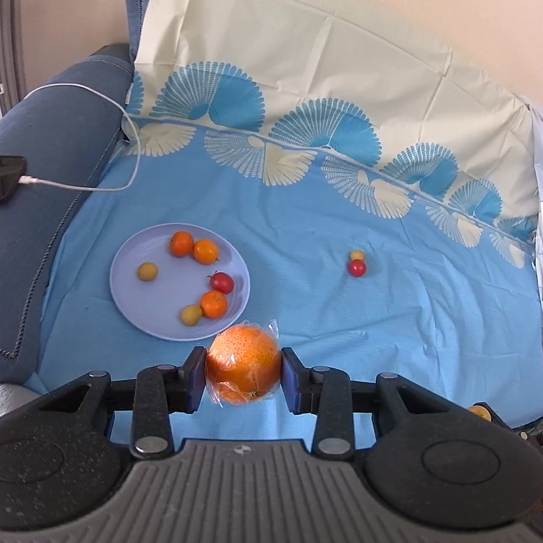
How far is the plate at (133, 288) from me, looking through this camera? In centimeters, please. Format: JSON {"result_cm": 39.8}
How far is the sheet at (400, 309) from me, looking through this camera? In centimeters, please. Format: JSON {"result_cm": 49.7}
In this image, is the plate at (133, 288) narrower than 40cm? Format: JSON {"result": true}
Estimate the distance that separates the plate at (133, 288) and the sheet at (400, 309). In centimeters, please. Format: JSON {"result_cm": 43.6}
